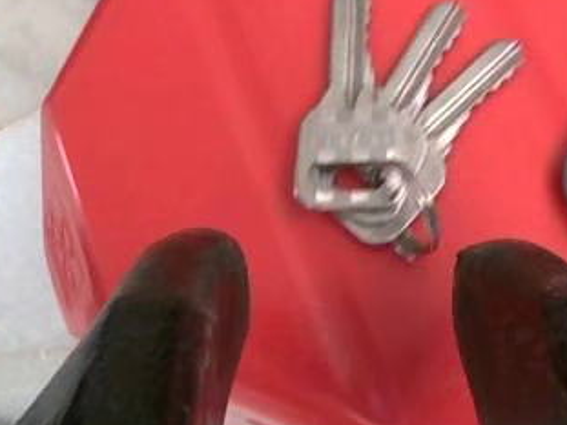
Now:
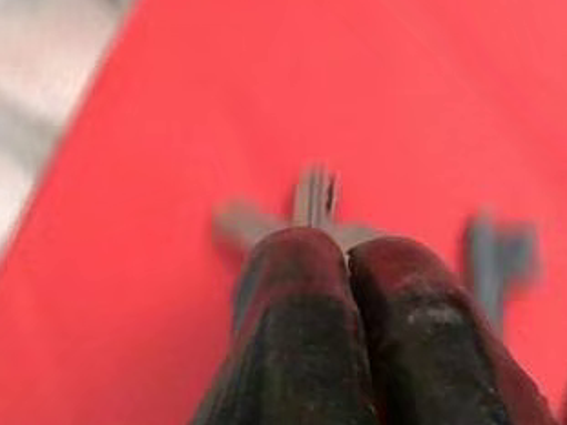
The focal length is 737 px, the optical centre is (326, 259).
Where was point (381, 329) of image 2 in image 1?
on the gripper
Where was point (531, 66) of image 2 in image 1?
out of view
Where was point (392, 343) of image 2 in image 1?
on the gripper
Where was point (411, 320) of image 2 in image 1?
on the gripper
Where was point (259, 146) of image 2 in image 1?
out of view
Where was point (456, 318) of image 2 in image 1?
on the gripper
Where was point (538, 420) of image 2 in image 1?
on the gripper
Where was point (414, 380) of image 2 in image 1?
on the gripper
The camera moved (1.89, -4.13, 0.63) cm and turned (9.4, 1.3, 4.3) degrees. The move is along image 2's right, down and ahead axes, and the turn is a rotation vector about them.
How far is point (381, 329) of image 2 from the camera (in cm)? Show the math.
Same point in image 1: it moves with the camera, so can't triangulate
Depth ≈ 7.0 cm
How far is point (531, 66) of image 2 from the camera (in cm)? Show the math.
Same point in image 1: out of view, so can't triangulate
Depth ≈ 15.4 cm
